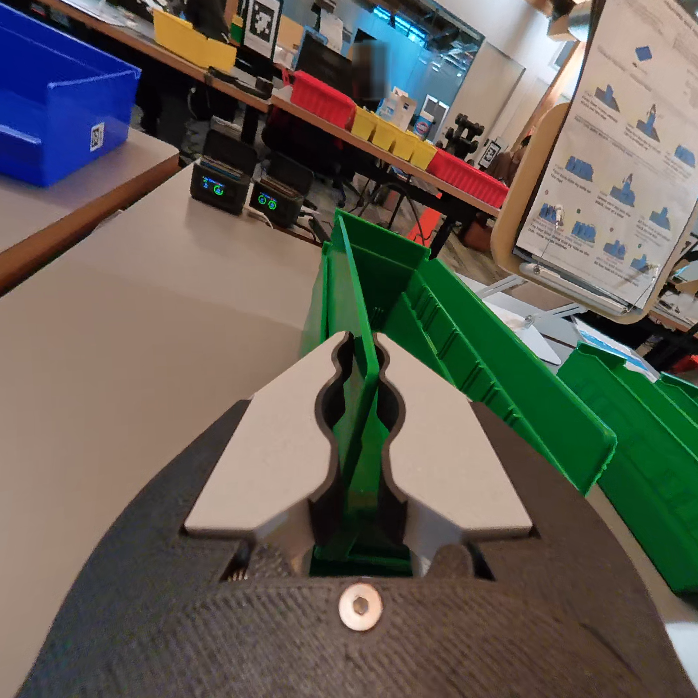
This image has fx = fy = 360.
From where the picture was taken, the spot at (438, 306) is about 29.6 cm away.
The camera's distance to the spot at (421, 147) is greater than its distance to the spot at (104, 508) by 151.0 cm.
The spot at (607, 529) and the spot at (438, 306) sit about 24.6 cm from each other.
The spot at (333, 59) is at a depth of 231.9 cm.
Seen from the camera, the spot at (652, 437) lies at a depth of 36.8 cm.
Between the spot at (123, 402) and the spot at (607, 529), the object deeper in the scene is the spot at (123, 402).
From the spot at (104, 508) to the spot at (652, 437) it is 49.4 cm.
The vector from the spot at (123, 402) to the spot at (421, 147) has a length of 182.7 cm.
